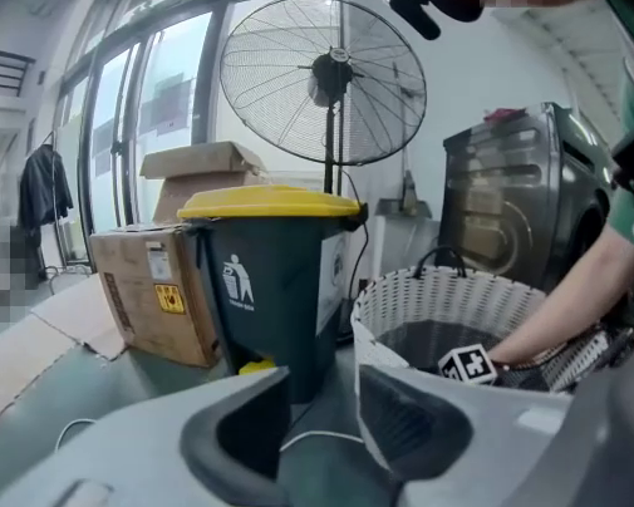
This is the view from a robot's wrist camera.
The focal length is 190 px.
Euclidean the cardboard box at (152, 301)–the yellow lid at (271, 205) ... 21.0 inches.
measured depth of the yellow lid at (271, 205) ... 10.8 inches.
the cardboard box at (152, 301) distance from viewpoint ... 18.5 inches.
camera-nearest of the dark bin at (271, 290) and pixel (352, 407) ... The dark bin at (271, 290).
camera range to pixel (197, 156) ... 27.9 inches.
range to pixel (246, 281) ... 14.4 inches.
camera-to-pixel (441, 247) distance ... 14.5 inches.
